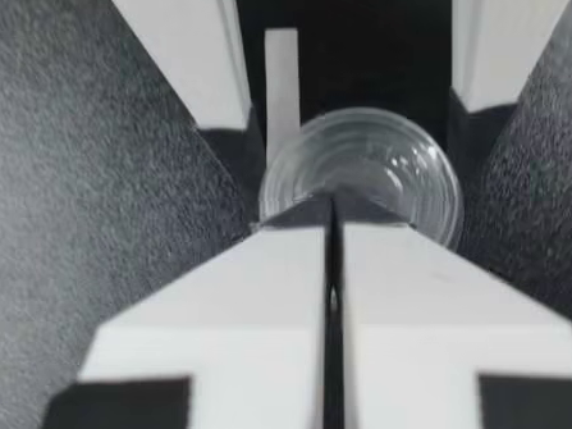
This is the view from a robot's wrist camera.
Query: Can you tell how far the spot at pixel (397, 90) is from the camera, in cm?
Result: ~21.5 cm
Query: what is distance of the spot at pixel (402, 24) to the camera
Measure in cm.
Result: ~21.9 cm
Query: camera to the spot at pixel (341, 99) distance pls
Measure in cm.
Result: ~21.5 cm
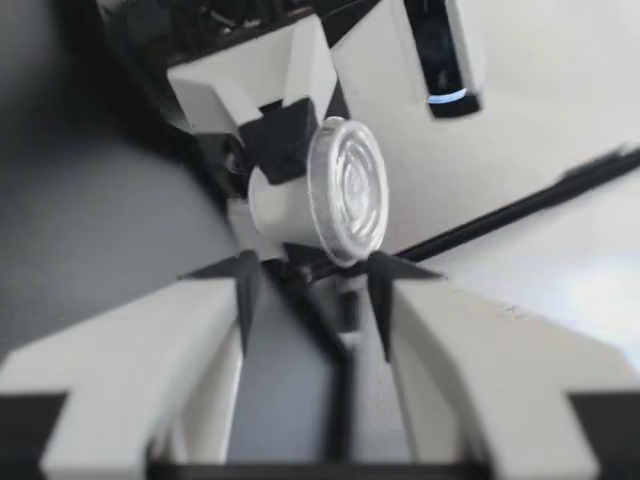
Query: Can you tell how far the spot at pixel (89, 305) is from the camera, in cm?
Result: ~38.7 cm
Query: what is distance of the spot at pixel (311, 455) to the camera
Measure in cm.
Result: ~59.3 cm
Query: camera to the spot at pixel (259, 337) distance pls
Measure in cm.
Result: ~60.2 cm
